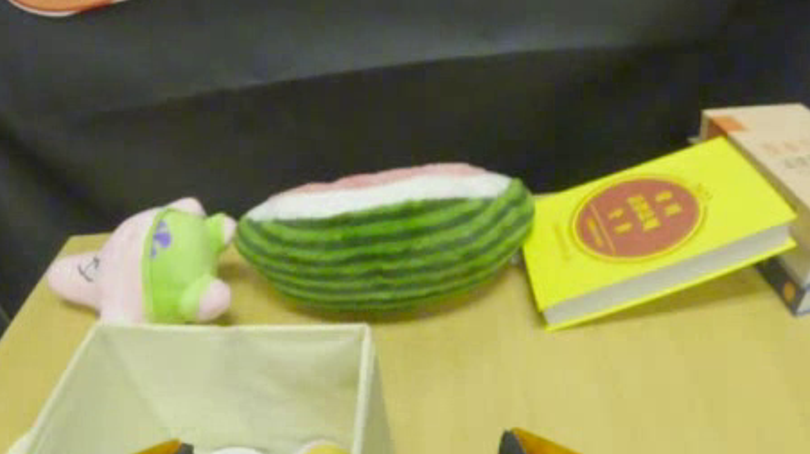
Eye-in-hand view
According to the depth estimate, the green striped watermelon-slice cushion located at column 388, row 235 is 495 mm from the camera.
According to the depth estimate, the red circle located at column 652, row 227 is 521 mm from the camera.
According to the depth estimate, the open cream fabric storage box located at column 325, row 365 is 341 mm from the camera.
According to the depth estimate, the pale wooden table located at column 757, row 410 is 375 mm from the camera.
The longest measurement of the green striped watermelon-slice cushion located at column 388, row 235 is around 278 mm.
